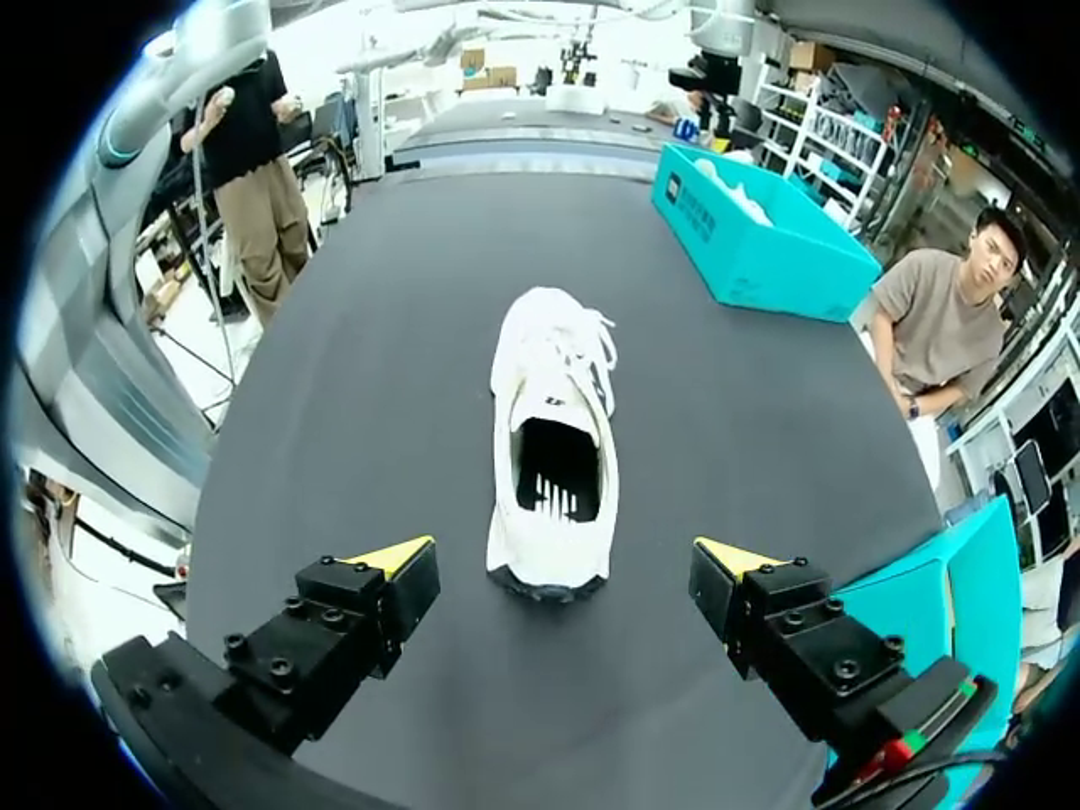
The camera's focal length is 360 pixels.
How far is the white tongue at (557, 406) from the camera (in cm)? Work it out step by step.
True size ≈ 4.7 cm
Opposite edges: (517, 399), (591, 412)
Size in the image = √((591 - 517)² + (412 - 399)²) = 75 px
Distance = focal length · true size / size in the image = 360 · 4.7 / 75 = 22.6 cm
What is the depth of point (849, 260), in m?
0.363
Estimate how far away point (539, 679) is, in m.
0.203
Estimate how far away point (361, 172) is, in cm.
151.9
